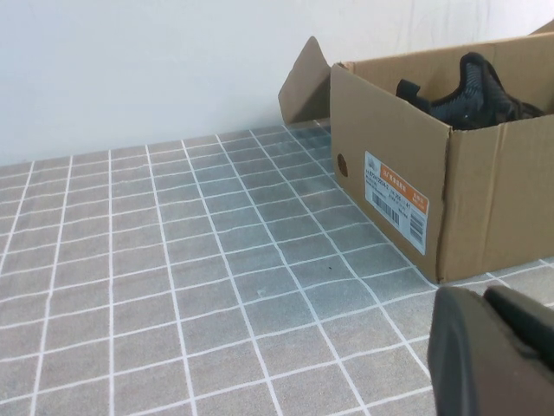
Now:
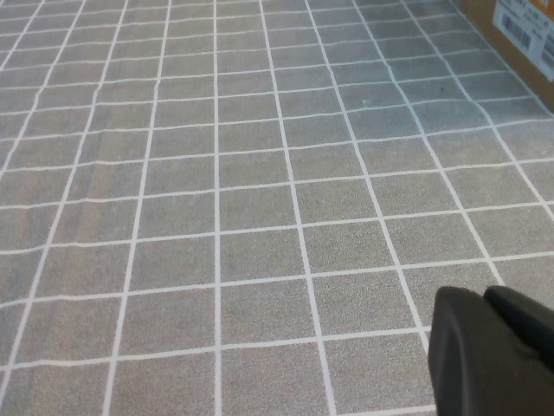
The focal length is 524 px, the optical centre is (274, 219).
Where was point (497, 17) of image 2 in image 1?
[368, 195]
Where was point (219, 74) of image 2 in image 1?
[114, 277]
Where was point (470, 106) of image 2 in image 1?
[357, 284]
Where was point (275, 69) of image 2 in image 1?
[172, 265]
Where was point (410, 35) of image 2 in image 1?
[297, 214]
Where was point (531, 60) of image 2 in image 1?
[403, 234]
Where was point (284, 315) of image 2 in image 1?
out of view
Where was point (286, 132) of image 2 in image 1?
[184, 336]
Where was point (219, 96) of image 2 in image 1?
[114, 303]
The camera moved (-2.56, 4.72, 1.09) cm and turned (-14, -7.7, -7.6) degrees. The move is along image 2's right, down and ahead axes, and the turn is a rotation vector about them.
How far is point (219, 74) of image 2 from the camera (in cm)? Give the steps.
Same point in image 1: (114, 277)
Lens distortion: small
With the camera's turn undone = (114, 277) rotated by (14, 7.7, 7.6) degrees = (190, 132)
Parallax in y = 132 − 74 = 58 px
Pixels from centre = 132 − 219 = -87 px
Depth = (focal length × move down − pixels from centre × move ahead) / parallax = (524 × 4.72 − (-87) × 1.09) / 58 = (2473.28 − (-94.83)) / 58 = 2568.11 / 58 = 44.3 cm
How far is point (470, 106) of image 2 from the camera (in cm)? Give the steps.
Same point in image 1: (357, 284)
Lens distortion: small
With the camera's turn undone = (357, 284) rotated by (14, 7.7, 7.6) degrees = (430, 171)
Parallax in y = 171 − 106 = 65 px
Pixels from centre = 171 − 219 = -48 px
Depth = (focal length × move down − pixels from centre × move ahead) / parallax = (524 × 4.72 − (-48) × 1.09) / 65 = (2473.28 − (-52.32)) / 65 = 2525.6 / 65 = 38.9 cm
